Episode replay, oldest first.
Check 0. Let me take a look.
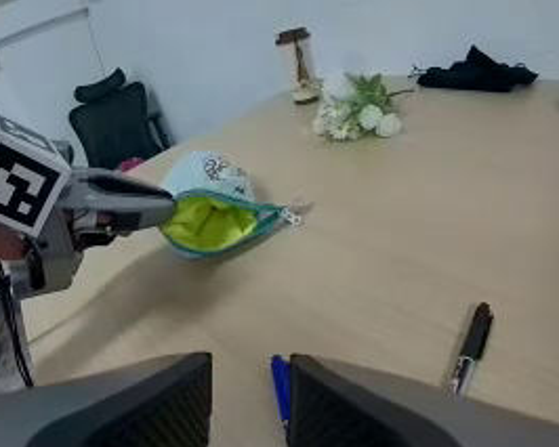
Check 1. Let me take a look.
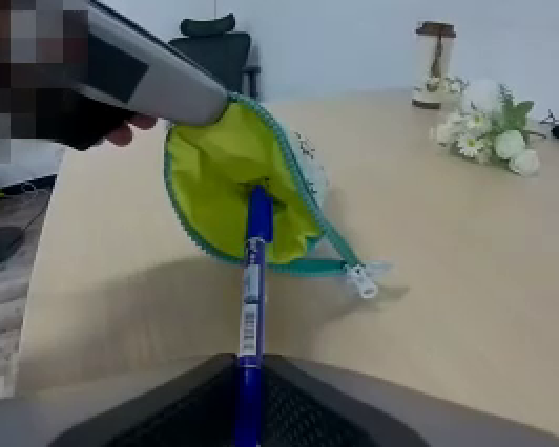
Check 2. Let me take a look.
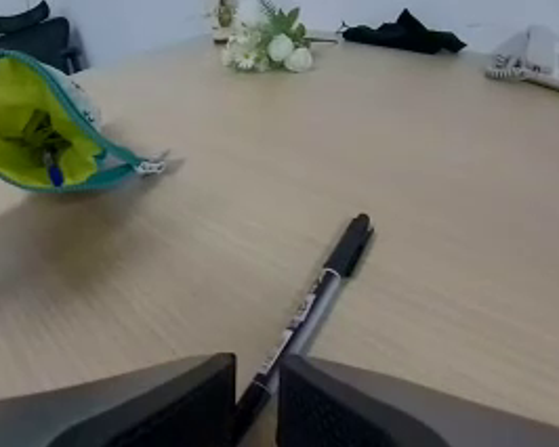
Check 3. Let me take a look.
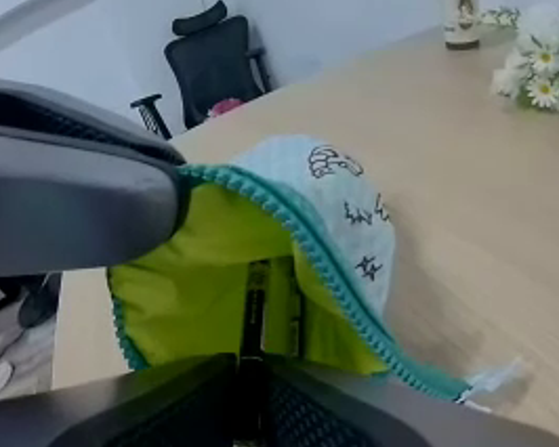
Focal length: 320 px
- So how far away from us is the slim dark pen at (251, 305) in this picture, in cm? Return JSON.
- {"result_cm": 12.0}
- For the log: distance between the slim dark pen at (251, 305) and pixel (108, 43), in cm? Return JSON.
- {"result_cm": 235.6}
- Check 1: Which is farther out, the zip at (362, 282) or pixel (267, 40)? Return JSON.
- {"result": "pixel (267, 40)"}
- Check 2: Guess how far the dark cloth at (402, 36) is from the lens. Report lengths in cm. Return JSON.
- {"result_cm": 61.4}
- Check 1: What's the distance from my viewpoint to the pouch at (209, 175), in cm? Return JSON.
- {"result_cm": 17.1}
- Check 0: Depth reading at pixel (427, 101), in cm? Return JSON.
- {"result_cm": 62.3}
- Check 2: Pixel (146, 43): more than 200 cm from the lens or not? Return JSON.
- {"result": false}
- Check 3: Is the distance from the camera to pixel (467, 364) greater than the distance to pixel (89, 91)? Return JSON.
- {"result": false}
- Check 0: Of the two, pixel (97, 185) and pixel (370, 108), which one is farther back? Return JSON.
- {"result": "pixel (370, 108)"}
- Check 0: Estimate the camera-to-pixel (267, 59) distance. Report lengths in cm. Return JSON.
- {"result_cm": 114.5}
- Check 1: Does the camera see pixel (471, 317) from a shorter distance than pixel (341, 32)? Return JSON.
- {"result": true}
